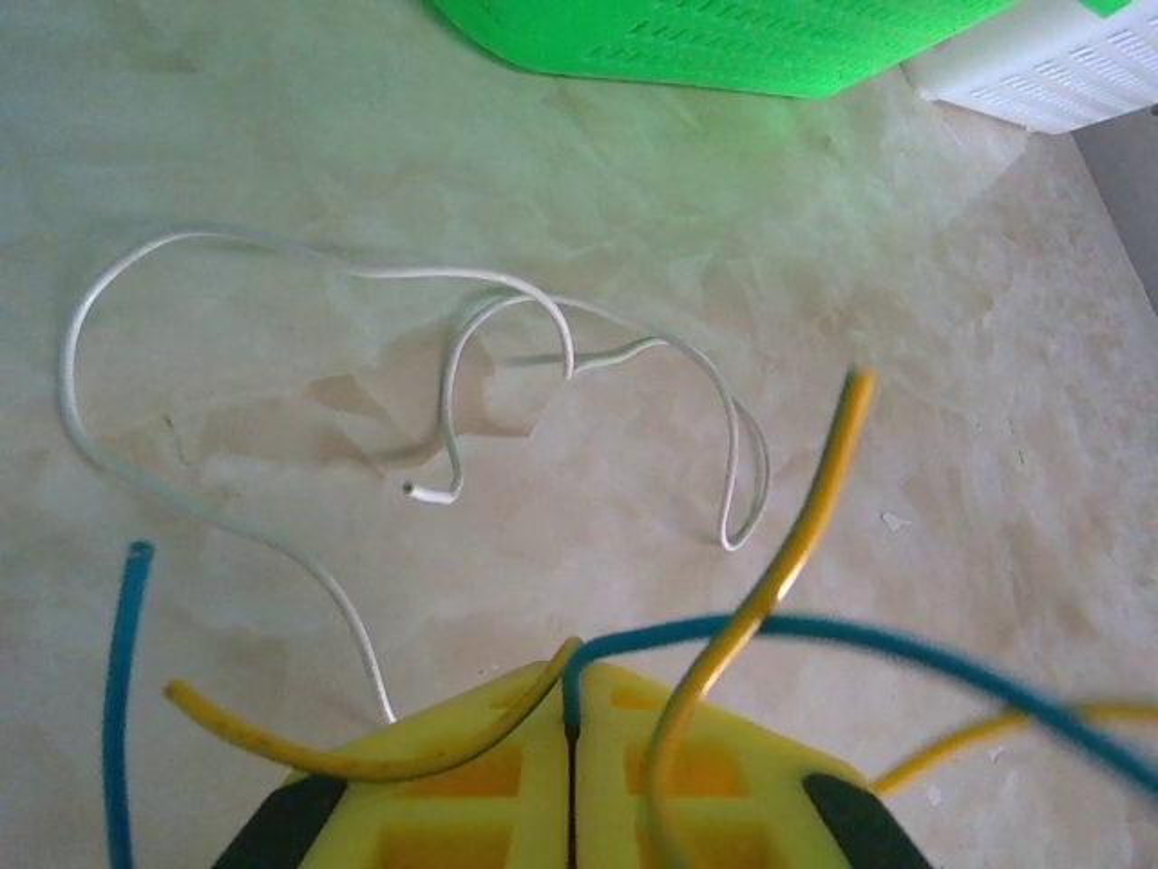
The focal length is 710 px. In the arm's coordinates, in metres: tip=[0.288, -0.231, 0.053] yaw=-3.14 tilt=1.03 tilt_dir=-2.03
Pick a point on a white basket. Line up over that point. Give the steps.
White basket: at (1052, 67)
Spot straight below the gripper: (436, 713)
Gap right in the picture ≈ 0.254 m
Gap up in the picture ≈ 0.286 m
Picture right, in the arm's axes = (cos(yaw), sin(yaw)) = (cos(-3.14), sin(-3.14)) = (-1.000, -0.002)
Picture up, in the arm's axes = (-sin(yaw), cos(yaw)) = (0.002, -1.000)
Move = gap right × picture right + gap up × picture up = 0.254 × (-1.000, -0.002) + 0.286 × (0.002, -1.000) = (-0.253, -0.287) m
New position = tip + move = (0.288, -0.231) + (-0.253, -0.287) = (0.035, -0.518) m
Length of the move = √((-0.253)² + (-0.287)²) = 0.383 m
Lined up before moving (within 0.02 m)? 0.383 ≥ 0.02, so no
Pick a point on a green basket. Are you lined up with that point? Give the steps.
Green basket: at (773, 46)
Spot straight below the gripper: (436, 713)
Gap right in the picture ≈ 0.068 m
Gap up in the picture ≈ 0.179 m
Picture right, in the arm's axes = (cos(yaw), sin(yaw)) = (cos(-3.14), sin(-3.14)) = (-1.000, -0.002)
Picture up, in the arm's axes = (-sin(yaw), cos(yaw)) = (0.002, -1.000)
Move = gap right × picture right + gap up × picture up = 0.068 × (-1.000, -0.002) + 0.179 × (0.002, -1.000) = (-0.068, -0.179) m
New position = tip + move = (0.288, -0.231) + (-0.068, -0.179) = (0.220, -0.410) m
Length of the move = √((-0.068)² + (-0.179)²) = 0.191 m
Lined up (within 0.02 m)? 0.191 ≥ 0.02, so no
